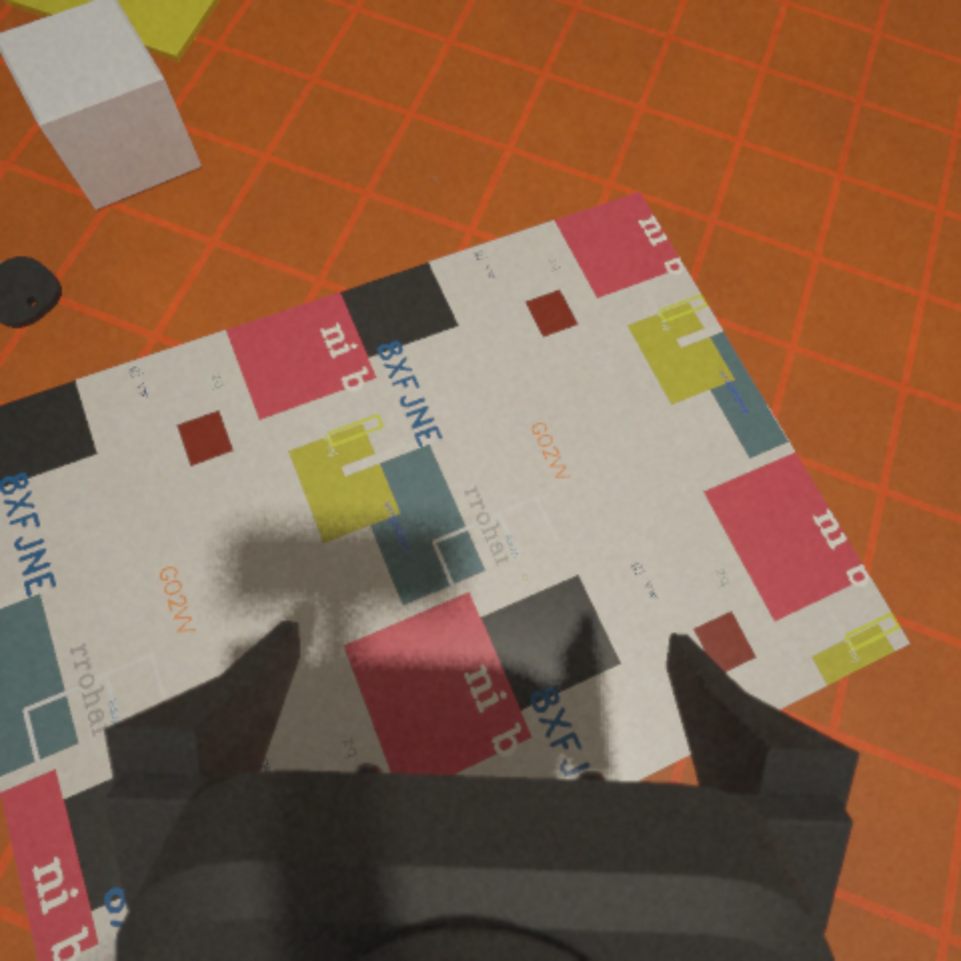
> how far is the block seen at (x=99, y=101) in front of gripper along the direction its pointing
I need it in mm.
130
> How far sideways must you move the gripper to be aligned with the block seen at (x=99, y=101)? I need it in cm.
13.8 left
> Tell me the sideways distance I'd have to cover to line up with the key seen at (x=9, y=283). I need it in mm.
184 left
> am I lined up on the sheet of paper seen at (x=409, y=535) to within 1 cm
No
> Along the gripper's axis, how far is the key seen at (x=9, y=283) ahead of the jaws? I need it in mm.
129
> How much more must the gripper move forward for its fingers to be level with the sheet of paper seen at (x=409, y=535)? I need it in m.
0.083
